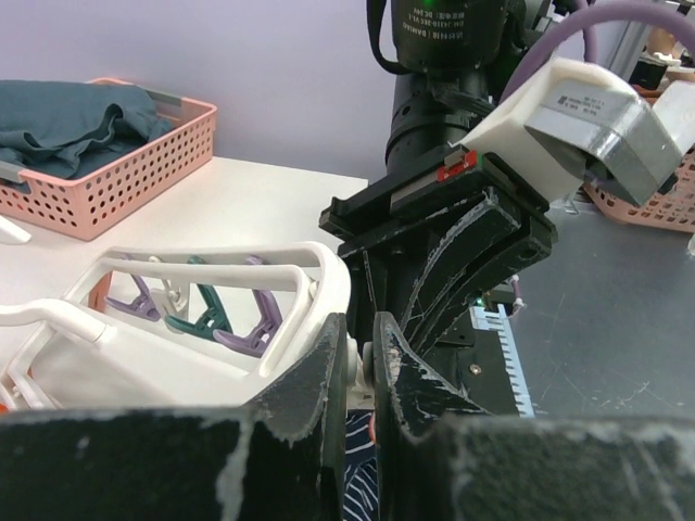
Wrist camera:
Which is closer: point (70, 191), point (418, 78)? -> point (418, 78)
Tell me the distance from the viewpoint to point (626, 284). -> 61.6 centimetres
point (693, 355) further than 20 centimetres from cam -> yes
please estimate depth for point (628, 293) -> 60.1 centimetres
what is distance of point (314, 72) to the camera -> 72.1 centimetres
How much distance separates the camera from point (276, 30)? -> 69.2 centimetres
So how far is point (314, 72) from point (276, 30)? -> 7.8 centimetres
